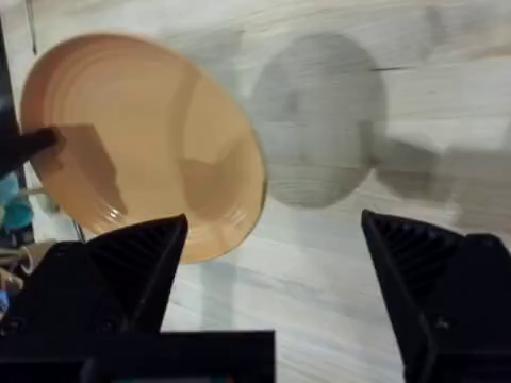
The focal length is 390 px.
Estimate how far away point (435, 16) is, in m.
0.316
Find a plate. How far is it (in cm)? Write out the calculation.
Location: (153, 159)
Edges: (20, 104), (265, 184)
Size in the image = sqrt((265 - 20)**2 + (184 - 104)**2) = 258 px
Actual size ~ 17.0 cm
Distance from the camera = focal length * actual size / size in the image = 390 * 17.0 / 258 = 25.7 cm
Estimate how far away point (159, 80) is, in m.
0.237
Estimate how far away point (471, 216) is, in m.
0.327
